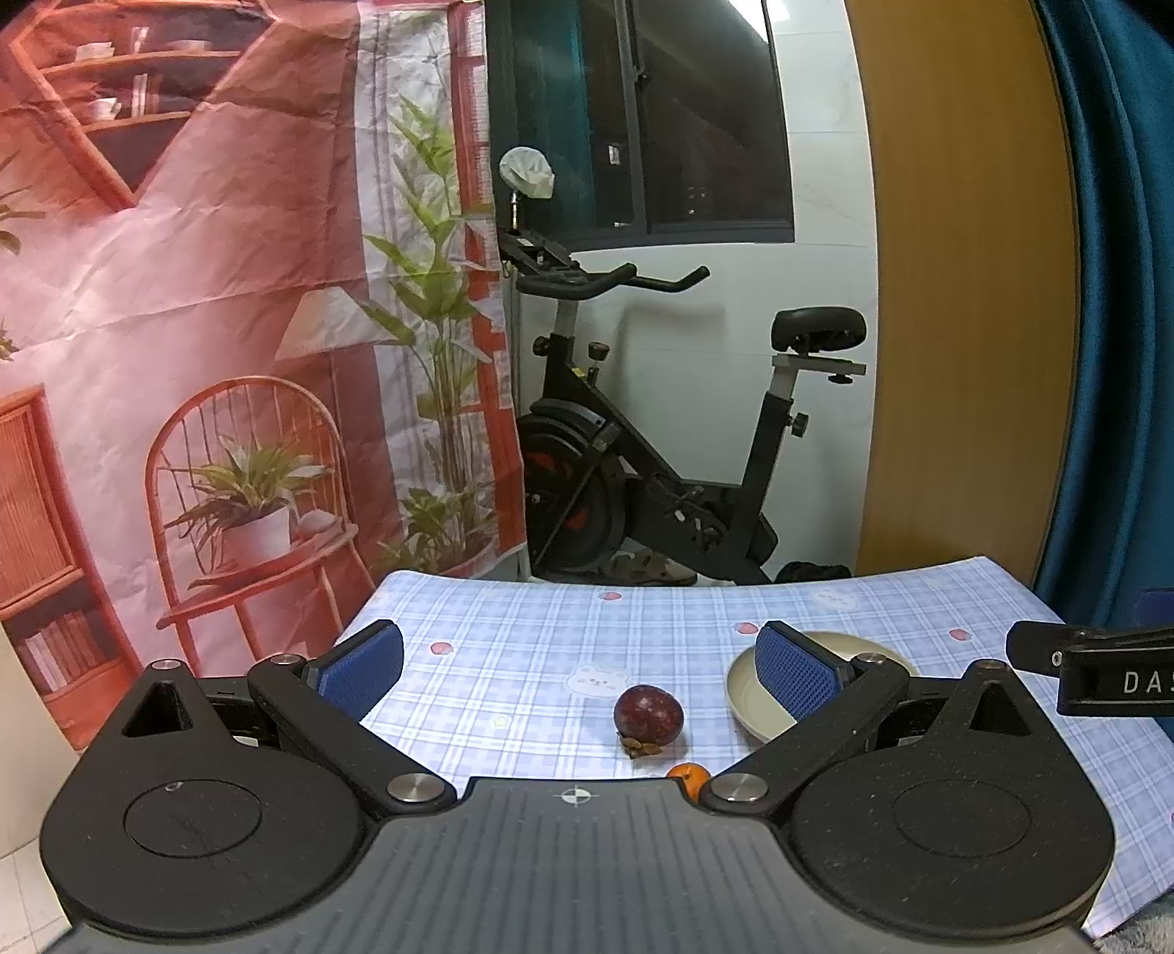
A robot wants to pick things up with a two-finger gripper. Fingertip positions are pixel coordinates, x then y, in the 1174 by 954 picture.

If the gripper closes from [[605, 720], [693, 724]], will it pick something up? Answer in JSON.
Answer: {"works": true}

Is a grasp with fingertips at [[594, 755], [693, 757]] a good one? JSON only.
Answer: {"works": false, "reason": "misses"}

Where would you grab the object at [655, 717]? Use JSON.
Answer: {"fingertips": [[602, 715], [696, 736]]}

